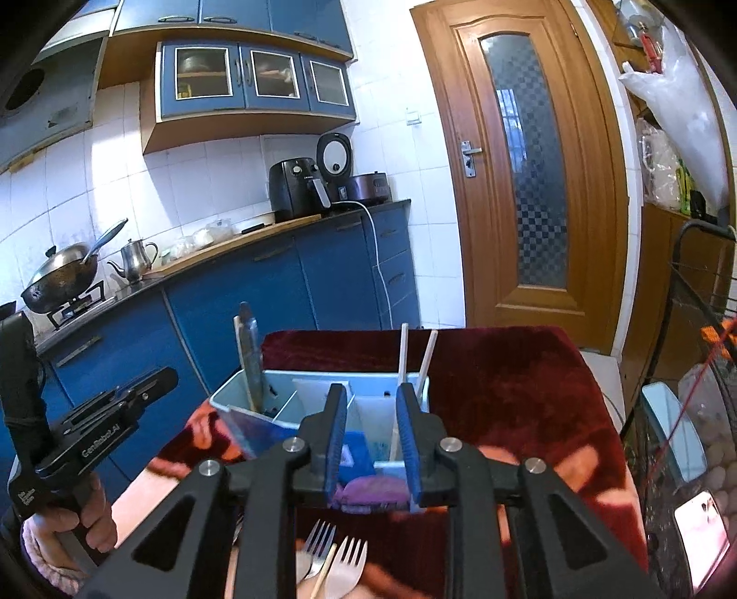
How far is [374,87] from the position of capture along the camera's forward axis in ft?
3.807

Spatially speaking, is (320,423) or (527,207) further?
(527,207)

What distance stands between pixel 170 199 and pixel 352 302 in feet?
3.062

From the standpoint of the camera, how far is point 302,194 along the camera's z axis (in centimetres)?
109.4

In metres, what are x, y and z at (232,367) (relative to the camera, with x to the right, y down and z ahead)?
(-0.405, 0.139, 0.760)

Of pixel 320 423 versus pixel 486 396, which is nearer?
pixel 320 423

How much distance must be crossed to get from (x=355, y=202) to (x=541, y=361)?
3.445ft

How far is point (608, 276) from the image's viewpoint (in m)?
0.942

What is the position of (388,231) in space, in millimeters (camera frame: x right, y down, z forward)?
(94, -429, 1328)

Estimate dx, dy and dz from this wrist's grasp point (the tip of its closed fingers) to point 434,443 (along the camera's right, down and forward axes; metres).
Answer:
(0.019, 0.001, -0.050)

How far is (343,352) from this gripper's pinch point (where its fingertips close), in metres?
0.347

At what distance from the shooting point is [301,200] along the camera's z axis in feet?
3.599

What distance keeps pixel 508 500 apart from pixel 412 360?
35.9 centimetres

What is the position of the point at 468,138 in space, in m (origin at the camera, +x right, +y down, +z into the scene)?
(0.457, -0.837, 1.051)

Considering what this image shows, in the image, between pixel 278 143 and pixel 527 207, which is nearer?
pixel 527 207

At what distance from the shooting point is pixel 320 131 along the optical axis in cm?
138.2

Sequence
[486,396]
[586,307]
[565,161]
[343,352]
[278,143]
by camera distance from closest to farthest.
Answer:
1. [486,396]
2. [343,352]
3. [565,161]
4. [586,307]
5. [278,143]

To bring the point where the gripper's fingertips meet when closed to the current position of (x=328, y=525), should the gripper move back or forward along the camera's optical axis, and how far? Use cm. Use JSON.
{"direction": "forward", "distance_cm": 6.4}

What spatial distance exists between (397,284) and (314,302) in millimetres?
571

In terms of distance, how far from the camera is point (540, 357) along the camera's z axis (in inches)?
13.71

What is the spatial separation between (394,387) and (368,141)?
1546 mm

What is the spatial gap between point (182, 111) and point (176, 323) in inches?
29.20

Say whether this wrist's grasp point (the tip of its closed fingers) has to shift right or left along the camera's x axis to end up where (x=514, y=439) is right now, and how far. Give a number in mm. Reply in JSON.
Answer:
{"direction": "right", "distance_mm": 149}

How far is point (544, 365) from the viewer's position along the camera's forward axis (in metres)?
0.331

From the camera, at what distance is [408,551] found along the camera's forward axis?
0.167m

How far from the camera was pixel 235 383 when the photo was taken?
258 millimetres

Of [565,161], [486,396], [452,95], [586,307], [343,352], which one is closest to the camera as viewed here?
[486,396]
